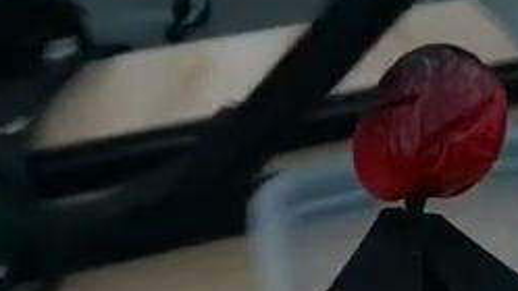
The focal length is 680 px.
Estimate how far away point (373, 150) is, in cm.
10.8
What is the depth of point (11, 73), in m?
0.404
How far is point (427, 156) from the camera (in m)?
0.104
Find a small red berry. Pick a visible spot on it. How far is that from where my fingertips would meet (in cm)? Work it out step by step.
Where the fingertips would meet: at (411, 250), depth ≈ 11.0 cm
Small red berry: at (431, 125), depth ≈ 10.4 cm
Forward = object depth − fingertip depth = 10.4 − 11.0 = -0.6 cm
Right of the fingertips ≈ 0.3 cm
Down from the fingertips ≈ -2.0 cm
Total distance = √(forward² + right² + down²) = √((-0.6)² + 0.3² + (-2.0)²) = 2.1 cm
